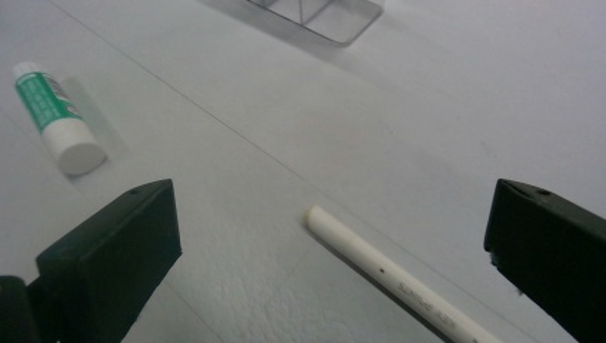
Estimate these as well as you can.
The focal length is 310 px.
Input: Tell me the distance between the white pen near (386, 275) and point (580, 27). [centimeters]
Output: Around 25 cm
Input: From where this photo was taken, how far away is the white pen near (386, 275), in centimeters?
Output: Around 15 cm
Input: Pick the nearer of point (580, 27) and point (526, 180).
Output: Point (526, 180)
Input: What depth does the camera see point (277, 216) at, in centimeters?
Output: Around 18 cm
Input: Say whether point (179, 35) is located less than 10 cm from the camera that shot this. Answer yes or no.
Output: No
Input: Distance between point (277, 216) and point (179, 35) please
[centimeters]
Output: Around 18 cm
